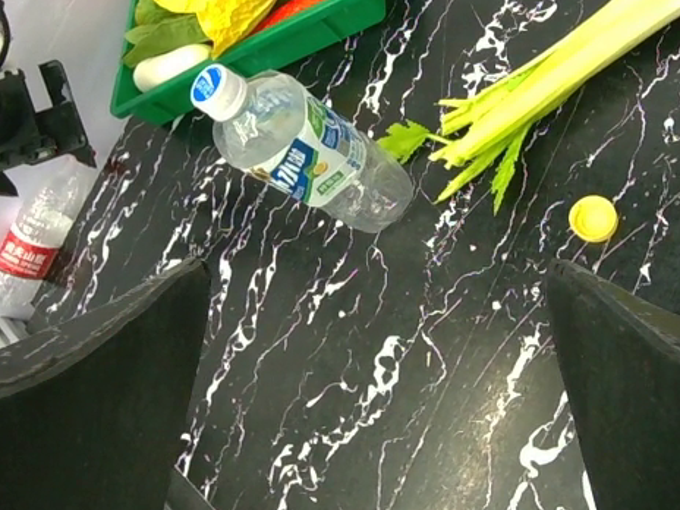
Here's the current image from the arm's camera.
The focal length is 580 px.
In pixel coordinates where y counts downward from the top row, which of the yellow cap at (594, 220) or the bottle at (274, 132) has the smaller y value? the bottle
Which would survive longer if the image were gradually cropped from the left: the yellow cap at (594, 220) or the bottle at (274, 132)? the yellow cap
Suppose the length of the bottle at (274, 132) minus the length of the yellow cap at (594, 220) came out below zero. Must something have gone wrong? yes
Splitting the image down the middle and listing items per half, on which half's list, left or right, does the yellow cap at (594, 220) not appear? left
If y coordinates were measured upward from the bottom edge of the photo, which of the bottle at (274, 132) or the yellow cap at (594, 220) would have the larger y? the bottle
